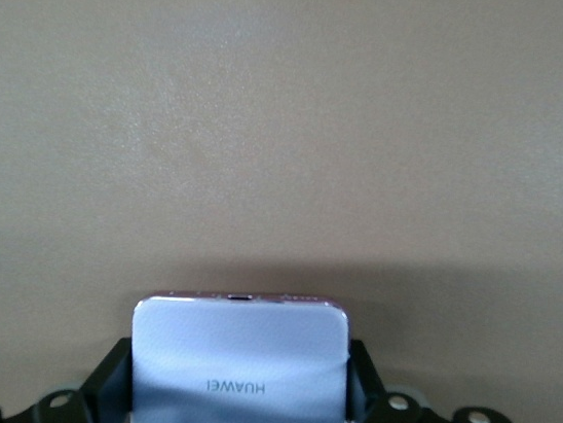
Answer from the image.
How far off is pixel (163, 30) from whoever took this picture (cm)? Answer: 15.0
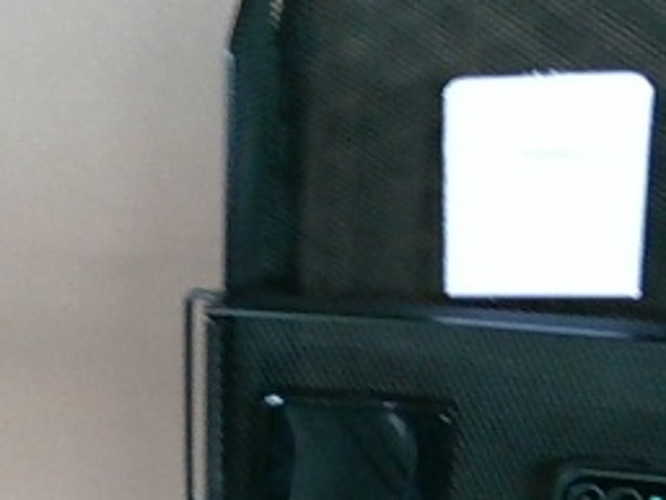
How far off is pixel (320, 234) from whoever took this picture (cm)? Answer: 48.7
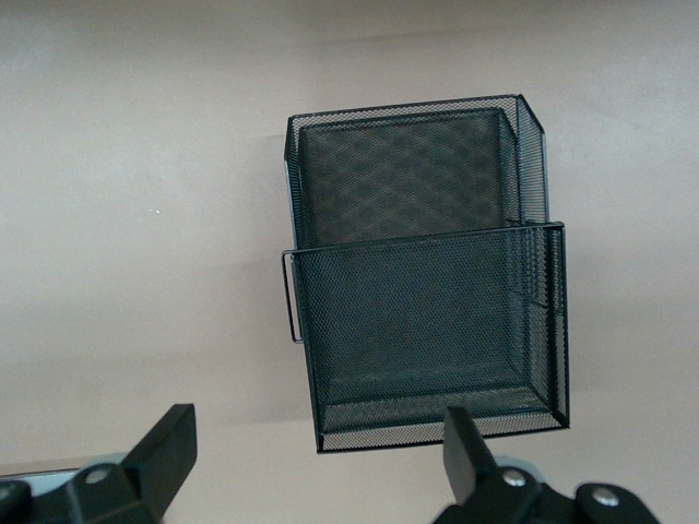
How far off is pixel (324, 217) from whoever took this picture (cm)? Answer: 52.0
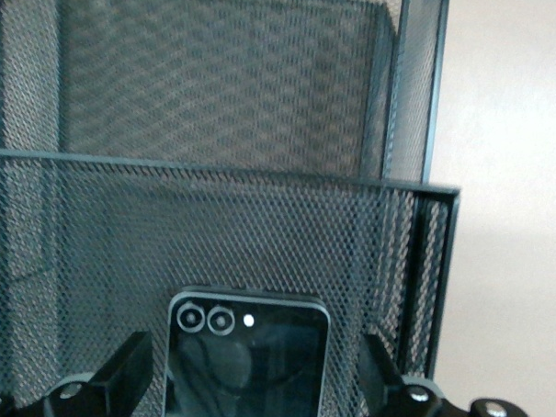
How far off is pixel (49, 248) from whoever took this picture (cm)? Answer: 27.2
